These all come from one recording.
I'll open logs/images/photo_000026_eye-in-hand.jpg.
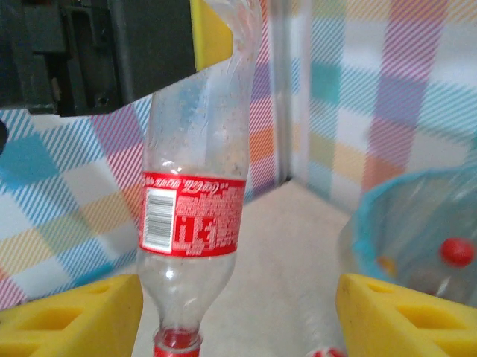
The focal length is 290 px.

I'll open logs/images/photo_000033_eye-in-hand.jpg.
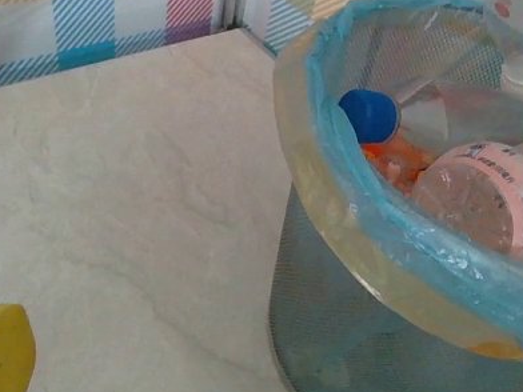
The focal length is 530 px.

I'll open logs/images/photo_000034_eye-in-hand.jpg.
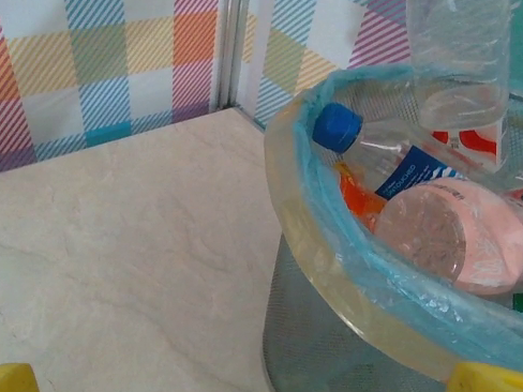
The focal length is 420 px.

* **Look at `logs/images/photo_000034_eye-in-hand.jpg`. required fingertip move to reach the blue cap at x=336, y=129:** 64 millimetres right, 7 millimetres up, 215 millimetres forward.
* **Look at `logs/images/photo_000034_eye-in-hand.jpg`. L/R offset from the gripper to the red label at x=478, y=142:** 177 millimetres right.
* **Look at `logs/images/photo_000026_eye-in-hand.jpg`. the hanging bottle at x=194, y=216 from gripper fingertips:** 69 millimetres.
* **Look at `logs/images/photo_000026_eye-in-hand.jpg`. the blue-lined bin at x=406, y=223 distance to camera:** 392 millimetres.
